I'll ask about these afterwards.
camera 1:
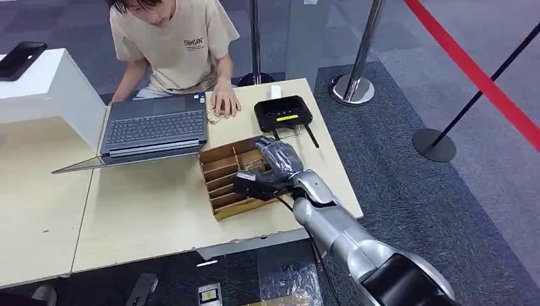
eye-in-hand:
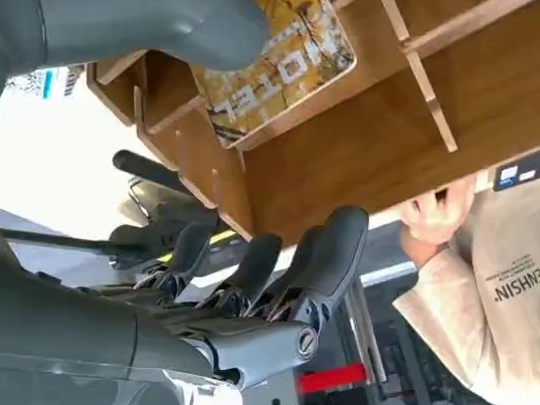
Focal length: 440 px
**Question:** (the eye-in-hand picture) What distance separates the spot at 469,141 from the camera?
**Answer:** 178 mm

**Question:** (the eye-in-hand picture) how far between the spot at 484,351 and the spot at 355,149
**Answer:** 640 mm

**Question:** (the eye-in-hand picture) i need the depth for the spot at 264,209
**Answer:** 225 mm

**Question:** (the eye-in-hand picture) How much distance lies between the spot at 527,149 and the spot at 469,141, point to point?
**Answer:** 21 mm

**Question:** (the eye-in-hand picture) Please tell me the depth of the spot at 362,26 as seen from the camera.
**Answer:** 183 mm

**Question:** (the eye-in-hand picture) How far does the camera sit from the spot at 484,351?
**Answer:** 699 mm

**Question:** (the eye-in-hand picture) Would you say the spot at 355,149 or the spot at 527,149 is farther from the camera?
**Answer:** the spot at 355,149

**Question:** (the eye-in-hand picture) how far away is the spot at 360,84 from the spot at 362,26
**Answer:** 32 mm

